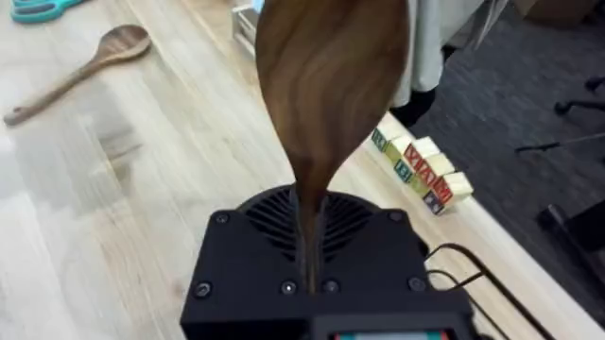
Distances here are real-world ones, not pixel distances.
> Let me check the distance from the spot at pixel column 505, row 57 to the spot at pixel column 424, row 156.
2.259 meters
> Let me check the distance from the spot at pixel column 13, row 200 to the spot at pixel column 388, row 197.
0.460 meters
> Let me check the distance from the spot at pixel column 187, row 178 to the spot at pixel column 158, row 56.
0.241 meters
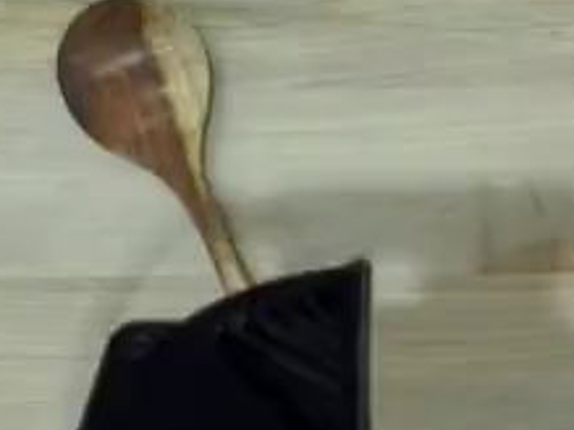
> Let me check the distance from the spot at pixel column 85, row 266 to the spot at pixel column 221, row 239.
0.067 meters
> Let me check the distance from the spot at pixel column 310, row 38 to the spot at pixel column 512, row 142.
0.111 meters
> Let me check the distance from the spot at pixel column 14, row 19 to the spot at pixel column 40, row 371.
0.171 meters
